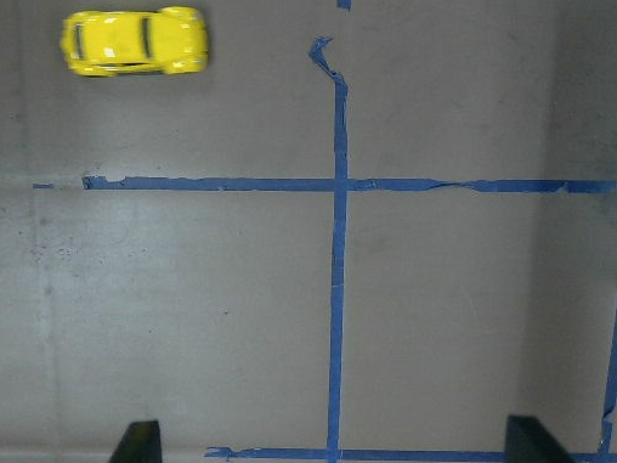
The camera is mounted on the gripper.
The camera's distance to pixel 501,89 is greater than its distance to pixel 143,453 by 31.3cm.
